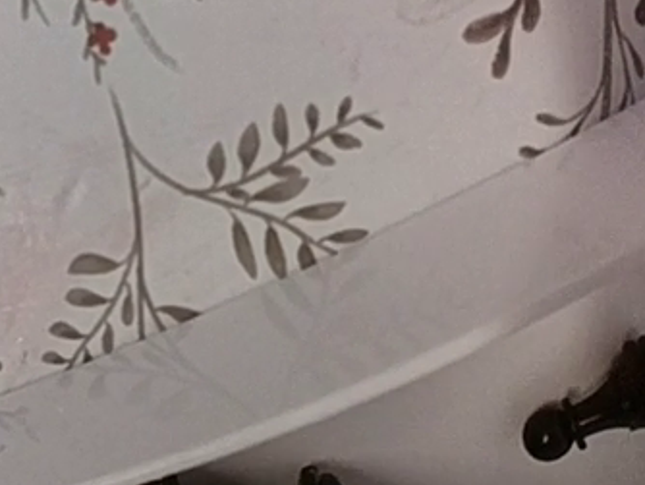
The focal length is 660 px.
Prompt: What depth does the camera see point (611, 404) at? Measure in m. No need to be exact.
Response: 0.09 meters

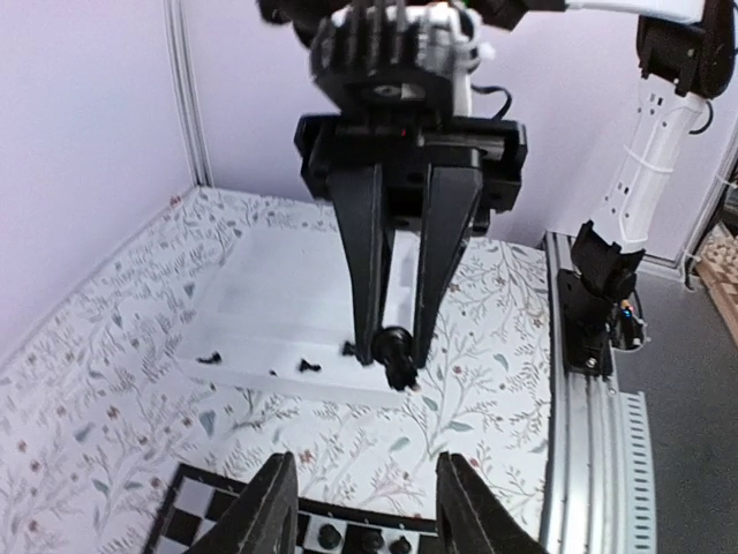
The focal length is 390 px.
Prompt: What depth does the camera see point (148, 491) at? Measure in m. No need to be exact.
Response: 0.31 meters

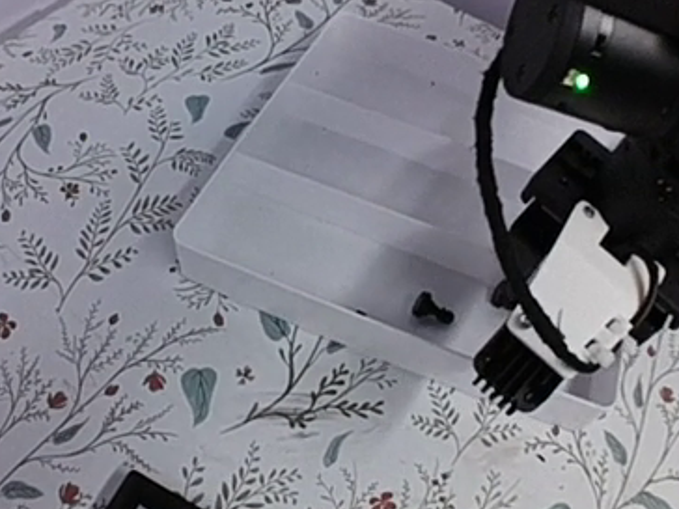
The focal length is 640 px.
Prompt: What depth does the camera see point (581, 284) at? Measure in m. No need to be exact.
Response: 0.25 meters

